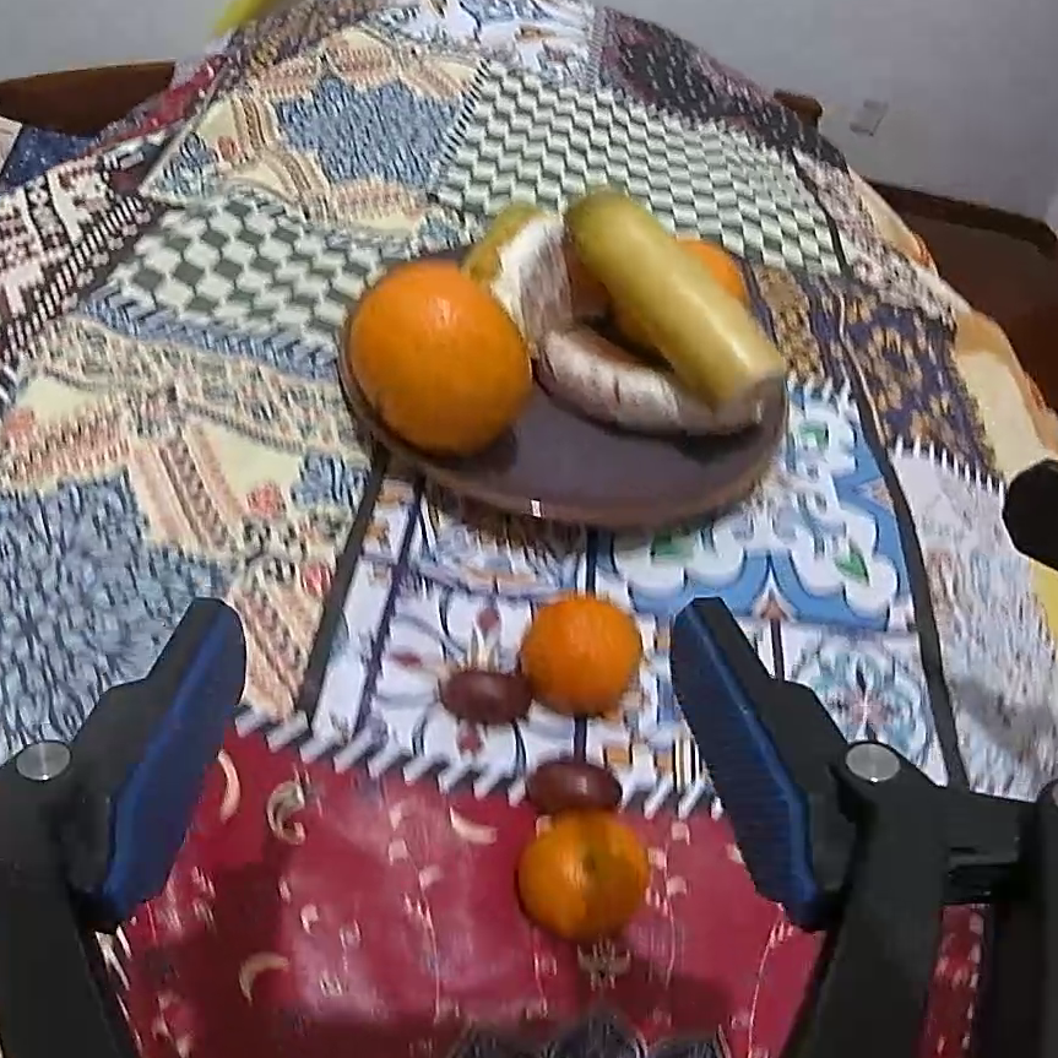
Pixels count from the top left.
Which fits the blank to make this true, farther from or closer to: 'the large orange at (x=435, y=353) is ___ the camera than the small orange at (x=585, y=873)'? farther from
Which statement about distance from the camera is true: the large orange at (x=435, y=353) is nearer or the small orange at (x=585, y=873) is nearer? the small orange is nearer
